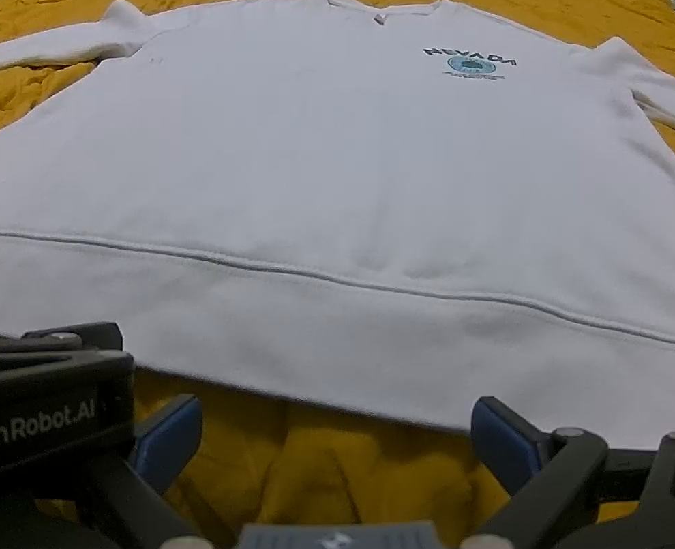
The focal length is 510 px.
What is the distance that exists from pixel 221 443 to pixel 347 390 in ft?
0.159

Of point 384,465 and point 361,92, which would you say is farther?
point 361,92

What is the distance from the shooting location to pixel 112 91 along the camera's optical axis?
1.206ft

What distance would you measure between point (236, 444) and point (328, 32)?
453 mm

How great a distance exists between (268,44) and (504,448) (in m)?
0.450

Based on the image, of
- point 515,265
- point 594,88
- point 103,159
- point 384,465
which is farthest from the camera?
point 594,88

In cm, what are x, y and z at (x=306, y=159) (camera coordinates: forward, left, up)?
(26.2, 1.6, 6.0)

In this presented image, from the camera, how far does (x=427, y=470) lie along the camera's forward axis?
16.3 centimetres

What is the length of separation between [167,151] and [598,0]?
3.138 ft

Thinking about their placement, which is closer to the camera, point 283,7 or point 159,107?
point 159,107

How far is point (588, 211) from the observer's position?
0.768 feet

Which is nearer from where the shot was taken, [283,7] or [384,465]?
[384,465]

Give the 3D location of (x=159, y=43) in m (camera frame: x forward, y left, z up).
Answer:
(0.462, 0.182, 0.236)

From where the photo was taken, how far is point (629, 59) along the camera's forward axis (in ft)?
1.534

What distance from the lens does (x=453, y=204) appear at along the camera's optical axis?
0.231 m

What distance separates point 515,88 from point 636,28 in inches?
20.64

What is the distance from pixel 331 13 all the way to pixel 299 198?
433 millimetres

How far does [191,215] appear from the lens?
0.699 ft

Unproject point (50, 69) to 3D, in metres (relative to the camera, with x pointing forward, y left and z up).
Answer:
(0.423, 0.286, 0.205)

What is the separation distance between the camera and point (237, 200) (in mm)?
226

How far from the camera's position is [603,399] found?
0.525ft

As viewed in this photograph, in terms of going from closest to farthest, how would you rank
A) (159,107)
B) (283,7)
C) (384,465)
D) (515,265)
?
(384,465), (515,265), (159,107), (283,7)

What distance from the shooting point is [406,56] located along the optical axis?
17.65 inches
